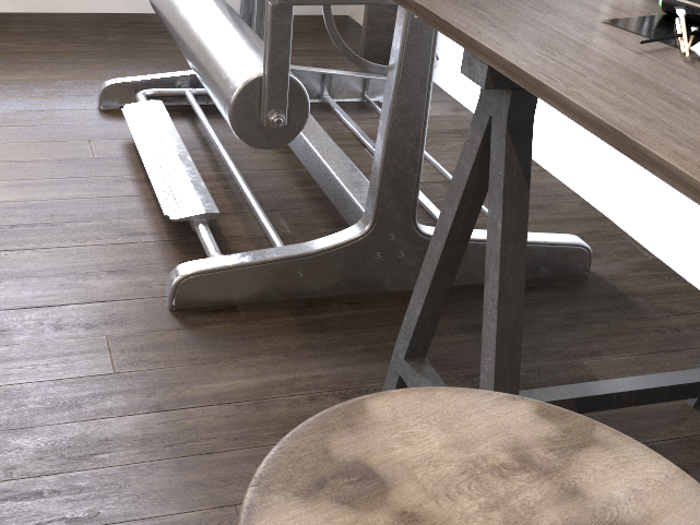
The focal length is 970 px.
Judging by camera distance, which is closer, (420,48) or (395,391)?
(395,391)

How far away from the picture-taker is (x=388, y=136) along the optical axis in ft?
5.55

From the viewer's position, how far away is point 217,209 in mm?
1911

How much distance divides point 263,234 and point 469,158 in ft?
3.18

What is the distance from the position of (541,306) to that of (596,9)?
0.80 metres

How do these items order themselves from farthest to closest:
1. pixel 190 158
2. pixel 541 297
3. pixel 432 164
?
1. pixel 432 164
2. pixel 190 158
3. pixel 541 297

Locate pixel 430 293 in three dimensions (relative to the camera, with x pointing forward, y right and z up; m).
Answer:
(1.23, 0.10, -0.04)

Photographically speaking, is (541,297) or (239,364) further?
(541,297)

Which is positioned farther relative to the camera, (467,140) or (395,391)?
(467,140)

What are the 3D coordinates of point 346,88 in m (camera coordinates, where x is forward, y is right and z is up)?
(2.80, -0.01, 0.51)

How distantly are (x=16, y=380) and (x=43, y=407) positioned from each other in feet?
0.28

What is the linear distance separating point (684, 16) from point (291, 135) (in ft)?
2.60

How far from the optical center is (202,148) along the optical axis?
7.82 feet

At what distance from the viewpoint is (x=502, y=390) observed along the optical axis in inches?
43.0

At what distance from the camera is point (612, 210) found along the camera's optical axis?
226cm

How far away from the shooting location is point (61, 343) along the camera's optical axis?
1.58 metres

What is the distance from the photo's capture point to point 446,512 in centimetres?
58

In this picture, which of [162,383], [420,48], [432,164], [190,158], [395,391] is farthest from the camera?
[432,164]

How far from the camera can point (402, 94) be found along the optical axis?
5.45 feet

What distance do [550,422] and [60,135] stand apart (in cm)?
193

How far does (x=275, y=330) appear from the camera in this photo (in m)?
1.69

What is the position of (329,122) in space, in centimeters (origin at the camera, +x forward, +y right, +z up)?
(264, -6, 38)

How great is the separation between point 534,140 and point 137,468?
5.10 ft
